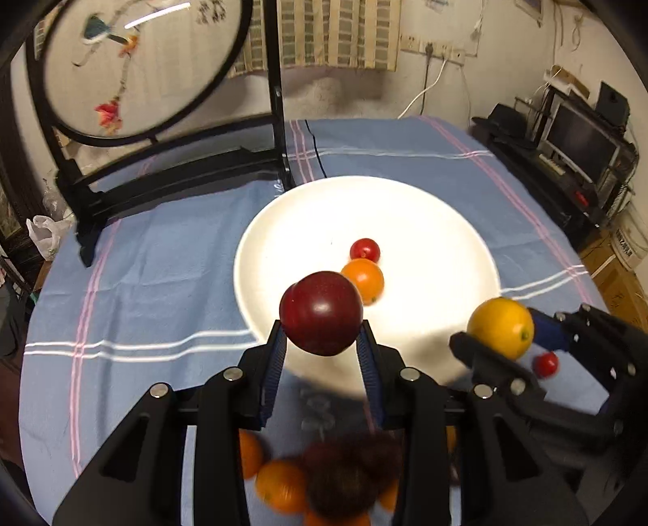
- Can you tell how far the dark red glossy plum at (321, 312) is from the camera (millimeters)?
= 102
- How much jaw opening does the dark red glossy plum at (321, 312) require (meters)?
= 0.038
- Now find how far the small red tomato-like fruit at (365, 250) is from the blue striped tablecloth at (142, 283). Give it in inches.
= 10.0
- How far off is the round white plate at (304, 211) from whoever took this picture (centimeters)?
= 28.4
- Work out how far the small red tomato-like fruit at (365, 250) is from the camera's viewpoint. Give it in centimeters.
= 22.8
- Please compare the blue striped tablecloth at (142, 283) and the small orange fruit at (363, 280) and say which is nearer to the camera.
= small orange fruit
